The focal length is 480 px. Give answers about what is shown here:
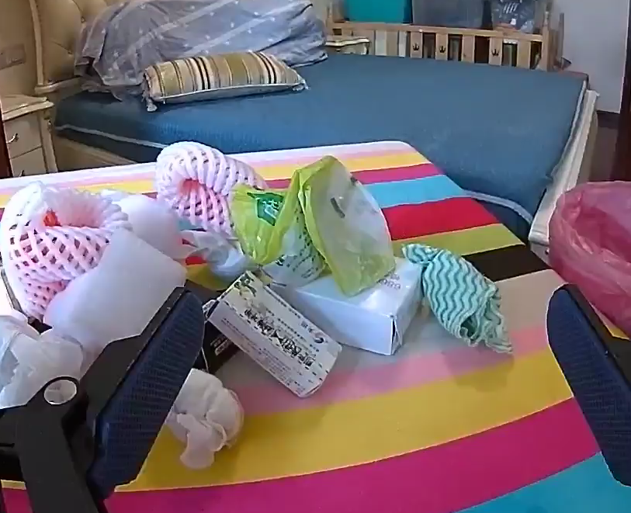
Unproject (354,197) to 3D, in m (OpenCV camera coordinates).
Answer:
(0.026, -0.039, 0.319)

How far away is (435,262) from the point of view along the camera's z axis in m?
0.318

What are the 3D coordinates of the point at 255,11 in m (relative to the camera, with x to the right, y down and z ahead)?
(-0.307, -1.129, 2.026)

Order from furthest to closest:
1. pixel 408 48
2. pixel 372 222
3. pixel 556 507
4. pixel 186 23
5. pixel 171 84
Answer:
pixel 408 48 → pixel 186 23 → pixel 171 84 → pixel 372 222 → pixel 556 507

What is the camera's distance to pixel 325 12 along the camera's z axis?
338.1 centimetres

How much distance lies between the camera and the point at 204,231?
0.355 m

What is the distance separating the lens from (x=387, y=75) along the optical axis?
1864 mm

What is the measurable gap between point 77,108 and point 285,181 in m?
1.606

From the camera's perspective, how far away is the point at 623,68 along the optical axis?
315.3 cm

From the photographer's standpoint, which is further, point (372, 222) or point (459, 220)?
point (459, 220)

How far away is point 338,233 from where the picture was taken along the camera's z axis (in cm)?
29.8

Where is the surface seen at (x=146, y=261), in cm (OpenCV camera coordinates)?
(-9.6, 0.5, 26.2)

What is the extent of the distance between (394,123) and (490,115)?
0.313 m

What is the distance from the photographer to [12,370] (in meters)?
0.219

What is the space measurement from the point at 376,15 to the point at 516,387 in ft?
12.103

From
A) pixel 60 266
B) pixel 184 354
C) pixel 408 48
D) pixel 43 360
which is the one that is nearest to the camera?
pixel 184 354

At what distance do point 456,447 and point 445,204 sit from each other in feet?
0.994

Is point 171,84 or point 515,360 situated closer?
point 515,360

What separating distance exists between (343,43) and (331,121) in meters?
2.315

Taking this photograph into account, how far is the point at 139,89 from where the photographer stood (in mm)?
1666

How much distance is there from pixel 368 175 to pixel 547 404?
14.56 inches

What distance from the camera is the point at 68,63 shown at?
184.1 cm

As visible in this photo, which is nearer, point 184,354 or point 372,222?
point 184,354
